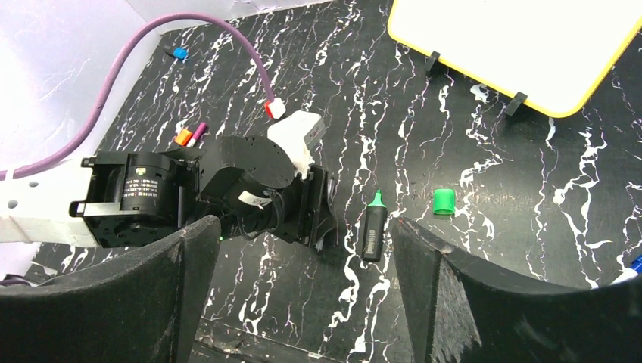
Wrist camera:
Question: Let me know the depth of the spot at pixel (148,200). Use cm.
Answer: Depth: 26.0 cm.

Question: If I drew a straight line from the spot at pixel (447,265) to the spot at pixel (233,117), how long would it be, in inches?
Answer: About 25.6 in, straight-line.

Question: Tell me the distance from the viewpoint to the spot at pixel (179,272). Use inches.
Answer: I'd estimate 4.2 in.

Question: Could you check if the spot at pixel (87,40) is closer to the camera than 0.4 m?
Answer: No.

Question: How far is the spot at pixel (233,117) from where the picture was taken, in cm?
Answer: Approximately 67.8 cm.

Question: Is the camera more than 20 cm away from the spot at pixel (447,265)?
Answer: No.

